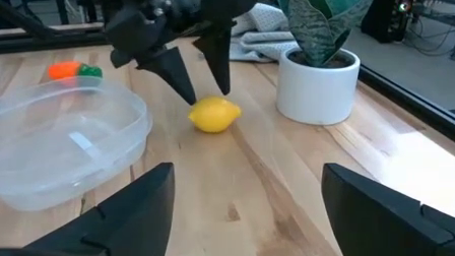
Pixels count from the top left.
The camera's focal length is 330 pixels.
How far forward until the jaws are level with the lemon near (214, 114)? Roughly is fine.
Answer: About 10 in, forward only.
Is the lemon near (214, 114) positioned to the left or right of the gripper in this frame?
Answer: For the lemon near (214, 114), it's left.
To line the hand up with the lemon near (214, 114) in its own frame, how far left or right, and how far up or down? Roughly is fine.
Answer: It's 1 in left and 3 in down in the gripper's frame.
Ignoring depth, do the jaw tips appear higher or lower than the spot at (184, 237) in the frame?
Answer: In the frame, the jaw tips appear higher than the spot at (184, 237).
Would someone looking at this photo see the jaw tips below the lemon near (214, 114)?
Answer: Yes.
